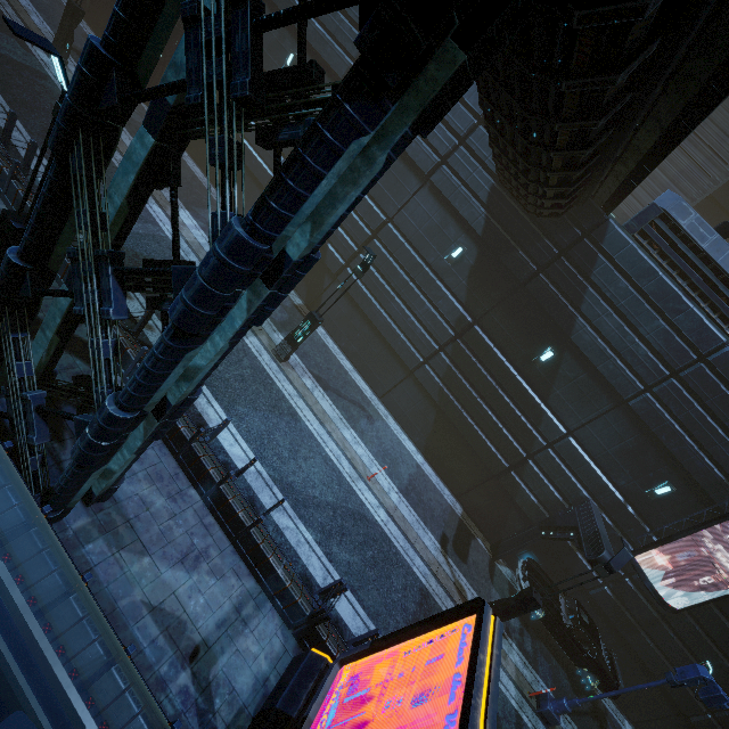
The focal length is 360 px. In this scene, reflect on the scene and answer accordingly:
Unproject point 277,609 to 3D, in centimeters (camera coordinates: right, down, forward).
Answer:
(-197, 555, 824)

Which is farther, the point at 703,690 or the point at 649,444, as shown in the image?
the point at 649,444

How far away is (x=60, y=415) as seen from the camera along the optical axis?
5352 millimetres

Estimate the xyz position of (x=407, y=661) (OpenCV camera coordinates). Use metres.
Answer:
(1.16, 8.05, 9.88)

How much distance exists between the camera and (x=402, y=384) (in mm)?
17672

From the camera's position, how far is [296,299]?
18766 millimetres

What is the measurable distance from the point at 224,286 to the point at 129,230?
3.28 meters

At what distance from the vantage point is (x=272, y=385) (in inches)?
516

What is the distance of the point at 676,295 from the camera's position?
1279cm

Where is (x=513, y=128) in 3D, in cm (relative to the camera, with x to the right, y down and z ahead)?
(308, -490, 755)

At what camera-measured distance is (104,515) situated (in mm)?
7078

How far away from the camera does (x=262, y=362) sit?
532 inches

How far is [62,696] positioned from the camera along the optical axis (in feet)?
9.96

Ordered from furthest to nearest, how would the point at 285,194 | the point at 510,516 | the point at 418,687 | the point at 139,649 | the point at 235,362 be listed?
the point at 510,516 → the point at 235,362 → the point at 418,687 → the point at 139,649 → the point at 285,194

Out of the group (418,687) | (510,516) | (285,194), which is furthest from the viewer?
(510,516)

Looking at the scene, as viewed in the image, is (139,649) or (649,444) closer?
(139,649)

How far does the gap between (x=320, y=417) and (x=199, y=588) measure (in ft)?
23.4

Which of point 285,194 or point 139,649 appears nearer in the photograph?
point 285,194

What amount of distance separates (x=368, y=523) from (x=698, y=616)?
45.1 ft

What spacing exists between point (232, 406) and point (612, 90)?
1099 centimetres

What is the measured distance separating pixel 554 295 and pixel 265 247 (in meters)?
13.7

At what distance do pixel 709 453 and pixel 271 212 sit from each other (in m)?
17.2

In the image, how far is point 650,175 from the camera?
21.1 m
